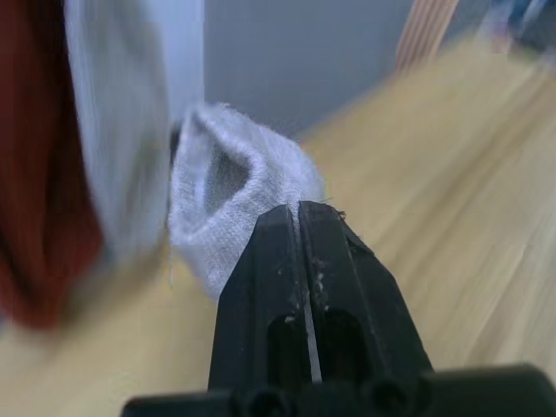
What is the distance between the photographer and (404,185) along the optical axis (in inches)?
12.55

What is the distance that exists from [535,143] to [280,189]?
38.7cm

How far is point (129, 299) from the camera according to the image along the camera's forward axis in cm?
21.0

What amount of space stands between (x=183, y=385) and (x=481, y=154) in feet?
1.048

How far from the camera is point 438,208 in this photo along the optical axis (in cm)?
30.8

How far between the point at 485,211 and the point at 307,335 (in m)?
0.296

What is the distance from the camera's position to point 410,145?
0.357m

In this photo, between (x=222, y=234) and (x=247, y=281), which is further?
(x=222, y=234)

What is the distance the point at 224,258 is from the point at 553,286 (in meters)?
0.272

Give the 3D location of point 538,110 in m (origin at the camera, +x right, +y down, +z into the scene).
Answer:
(0.287, -0.108, 0.439)

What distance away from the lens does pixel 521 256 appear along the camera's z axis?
290 mm

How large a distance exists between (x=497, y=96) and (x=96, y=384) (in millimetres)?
473

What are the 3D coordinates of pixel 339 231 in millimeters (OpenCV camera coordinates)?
(12, 5, 81)

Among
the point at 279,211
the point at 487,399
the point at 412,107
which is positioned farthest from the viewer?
the point at 412,107

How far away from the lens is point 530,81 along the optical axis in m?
0.489

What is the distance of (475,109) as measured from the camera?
419mm

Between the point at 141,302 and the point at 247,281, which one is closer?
the point at 247,281

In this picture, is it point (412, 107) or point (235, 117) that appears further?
point (412, 107)

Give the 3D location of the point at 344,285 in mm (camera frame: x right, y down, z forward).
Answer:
(11, 13, 66)

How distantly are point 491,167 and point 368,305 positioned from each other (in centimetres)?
34.3

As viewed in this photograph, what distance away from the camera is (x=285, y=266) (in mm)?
71

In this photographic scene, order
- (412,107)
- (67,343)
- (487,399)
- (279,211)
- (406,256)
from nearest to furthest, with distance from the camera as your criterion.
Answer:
(487,399) < (279,211) < (67,343) < (406,256) < (412,107)

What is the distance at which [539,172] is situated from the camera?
36.0 centimetres
